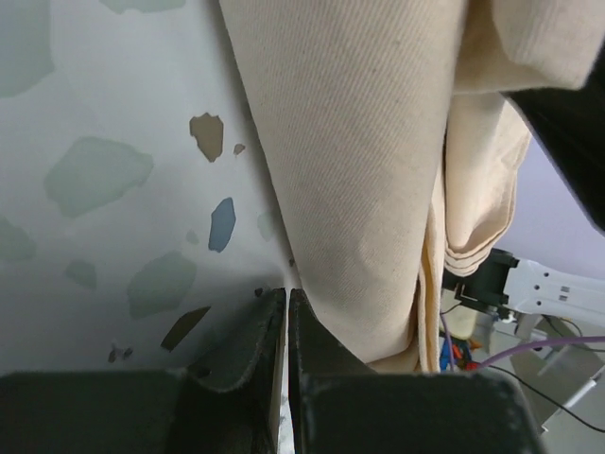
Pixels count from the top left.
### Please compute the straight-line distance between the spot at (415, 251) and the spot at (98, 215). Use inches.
3.5 in.

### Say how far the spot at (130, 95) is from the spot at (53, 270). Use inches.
1.3 in.

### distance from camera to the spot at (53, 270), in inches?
2.5 in.

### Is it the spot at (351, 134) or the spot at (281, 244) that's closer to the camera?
The spot at (351, 134).

